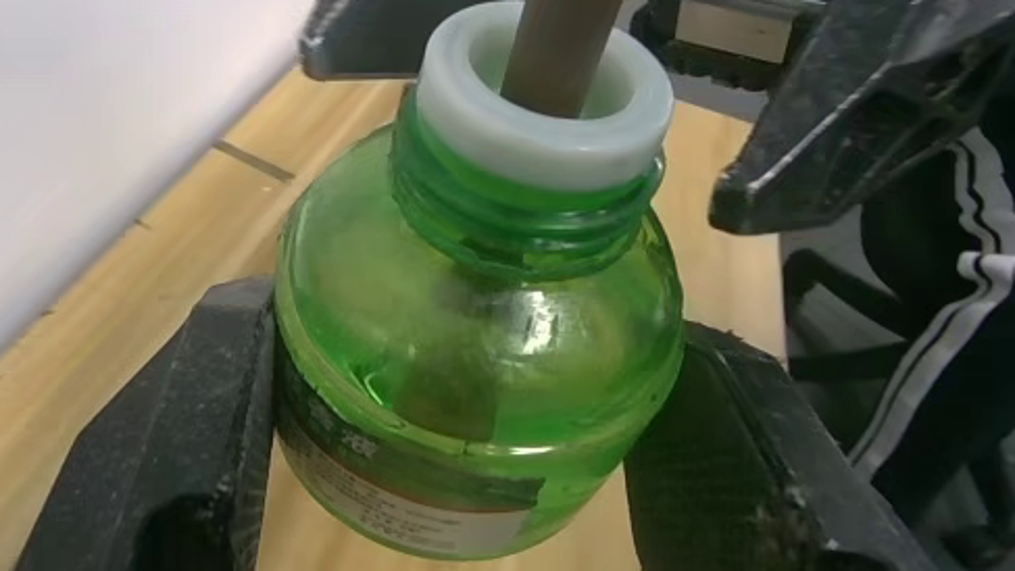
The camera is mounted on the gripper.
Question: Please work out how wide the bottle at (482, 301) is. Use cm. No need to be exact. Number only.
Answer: 4

